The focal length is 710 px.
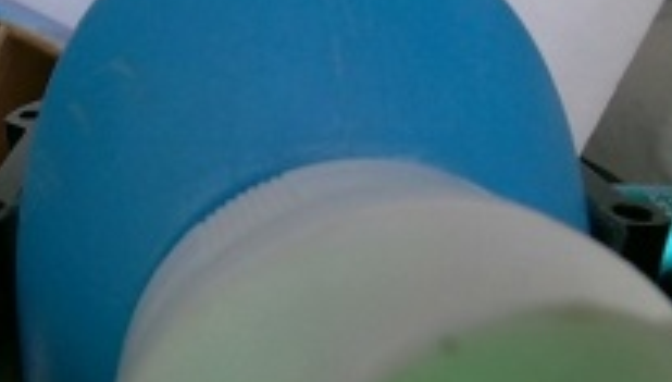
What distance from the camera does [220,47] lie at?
9.1 cm

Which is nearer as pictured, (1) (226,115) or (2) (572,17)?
(1) (226,115)

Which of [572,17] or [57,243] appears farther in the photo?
[572,17]

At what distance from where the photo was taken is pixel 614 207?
0.383 feet

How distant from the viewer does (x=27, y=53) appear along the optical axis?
0.27m

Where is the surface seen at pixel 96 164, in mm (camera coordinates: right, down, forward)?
(-31, -3, 88)

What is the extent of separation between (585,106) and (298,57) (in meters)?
0.40

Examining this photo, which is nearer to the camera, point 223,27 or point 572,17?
point 223,27

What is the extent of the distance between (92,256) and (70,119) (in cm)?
2.0

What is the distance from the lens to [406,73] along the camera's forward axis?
0.311ft

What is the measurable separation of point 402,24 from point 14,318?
6.9cm

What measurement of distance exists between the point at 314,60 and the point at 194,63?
0.02 metres

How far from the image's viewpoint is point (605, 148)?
601 mm

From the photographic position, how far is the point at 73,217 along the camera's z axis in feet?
0.29

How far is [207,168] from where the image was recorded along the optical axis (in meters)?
0.09

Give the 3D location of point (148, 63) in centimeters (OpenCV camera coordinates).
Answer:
(-2.5, -1.7, 9.1)

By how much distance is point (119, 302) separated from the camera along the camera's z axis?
84 mm

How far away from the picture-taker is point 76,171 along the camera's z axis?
0.09m

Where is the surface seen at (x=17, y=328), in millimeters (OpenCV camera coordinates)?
(-45, 20, 97)
